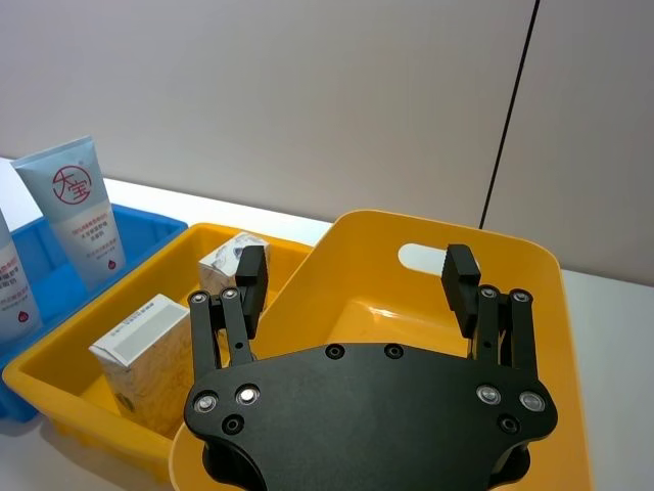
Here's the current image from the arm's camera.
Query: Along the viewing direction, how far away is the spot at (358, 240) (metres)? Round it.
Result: 0.42 metres
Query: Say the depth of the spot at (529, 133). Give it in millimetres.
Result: 438 millimetres
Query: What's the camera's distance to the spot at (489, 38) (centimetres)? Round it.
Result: 41 centimetres
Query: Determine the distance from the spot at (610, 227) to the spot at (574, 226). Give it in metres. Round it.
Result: 0.04 metres
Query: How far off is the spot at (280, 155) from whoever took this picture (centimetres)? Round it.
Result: 57 centimetres
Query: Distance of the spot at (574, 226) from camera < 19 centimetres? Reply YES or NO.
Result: NO
